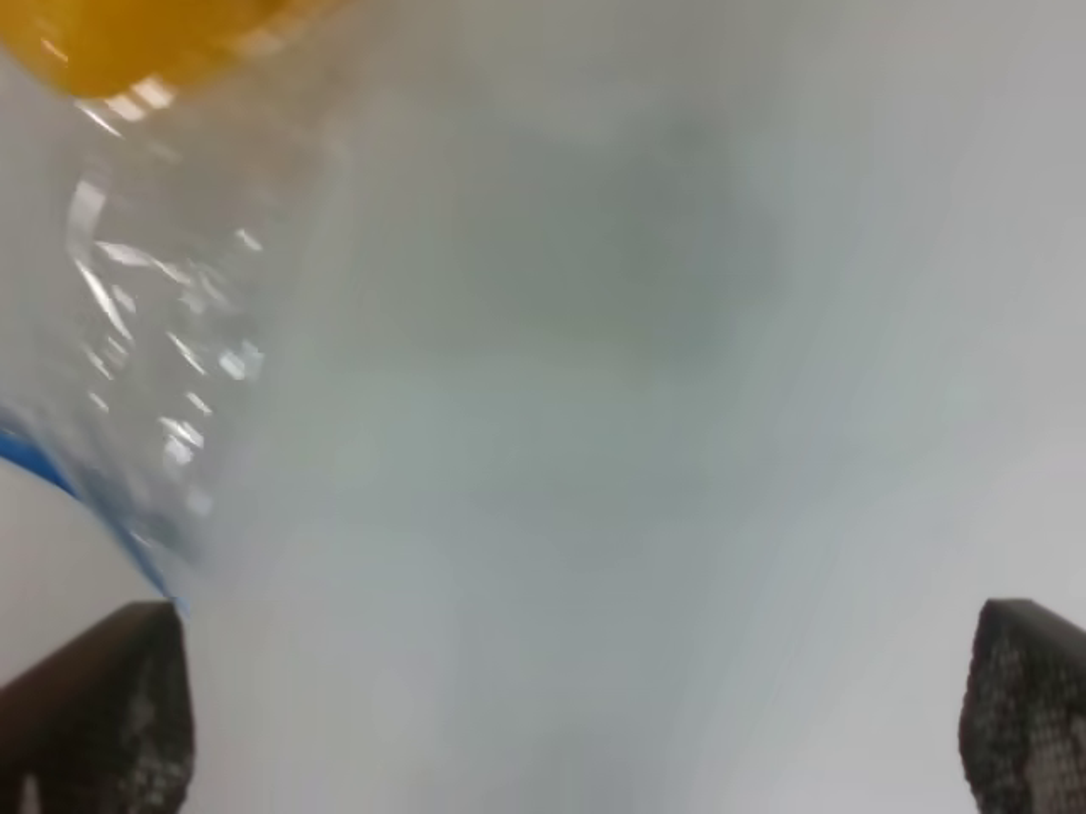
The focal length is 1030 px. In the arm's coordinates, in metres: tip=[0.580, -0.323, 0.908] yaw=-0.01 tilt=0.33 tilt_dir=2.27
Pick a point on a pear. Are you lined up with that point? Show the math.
Pear: pixel (155, 34)
Going straight down, the gripper lands at: (665, 433)
Error right in the picture ≈ -0.137 m
Error up in the picture ≈ 0.104 m
Picture right, in the arm's axes = (cos(yaw), sin(yaw)) = (cos(-0.01), sin(-0.01)) = (1.000, -0.010)
Picture up, in the arm's axes = (-sin(yaw), cos(yaw)) = (0.010, 1.000)
Move = error right × picture right + error up × picture up = -0.137 × (1.000, -0.010) + 0.104 × (0.010, 1.000) = (-0.136, 0.105) m
Target = tip + move = (0.580, -0.323) + (-0.136, 0.105) = (0.444, -0.218) m
Distance to move = √((-0.136)² + 0.105²) = 0.172 m
Lined up (within 0.02 m)? 0.172 ≥ 0.02, so no
